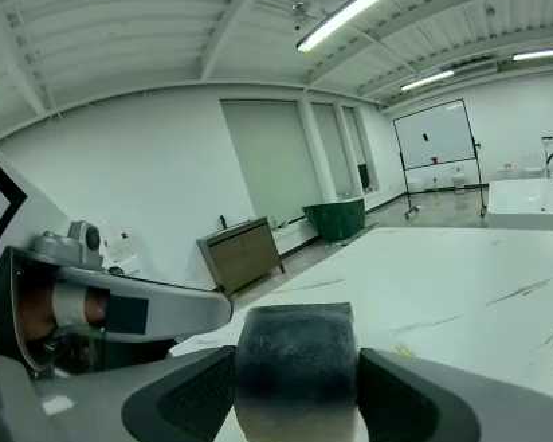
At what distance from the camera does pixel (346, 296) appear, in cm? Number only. 33.2
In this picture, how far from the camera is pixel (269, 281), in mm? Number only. 2331
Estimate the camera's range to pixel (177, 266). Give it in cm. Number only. 231.6
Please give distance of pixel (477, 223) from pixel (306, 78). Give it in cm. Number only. 369.6
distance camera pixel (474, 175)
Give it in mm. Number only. 3402
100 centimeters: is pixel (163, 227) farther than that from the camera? yes
